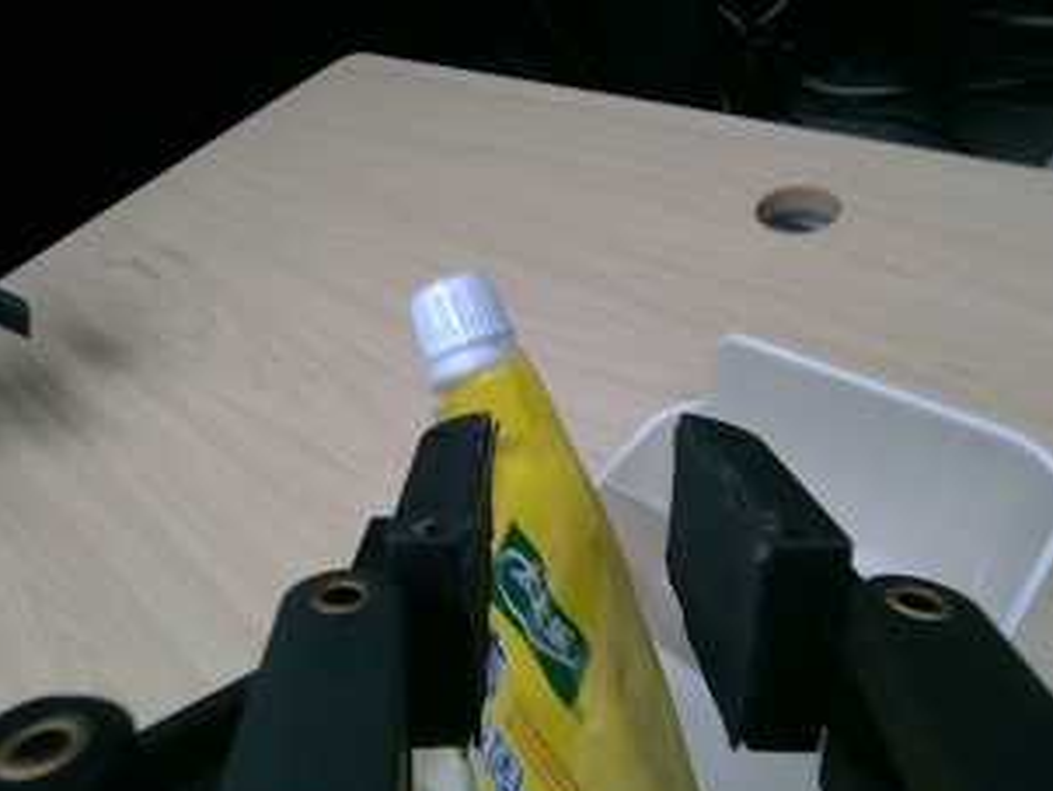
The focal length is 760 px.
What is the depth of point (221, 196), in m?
0.654
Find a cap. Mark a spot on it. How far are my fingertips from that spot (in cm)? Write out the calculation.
Where the fingertips would meet: at (567, 462), depth ≈ 11.2 cm
Cap: at (465, 332), depth ≈ 15.4 cm
Forward = object depth − fingertip depth = 15.4 − 11.2 = 4.2 cm
Right of the fingertips ≈ -1.7 cm
Down from the fingertips ≈ -2.4 cm
Total distance = √(forward² + right² + down²) = √(4.2² + (-1.7)² + (-2.4)²) = 5.1 cm
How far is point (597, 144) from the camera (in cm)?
56.3
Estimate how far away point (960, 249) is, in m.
0.405
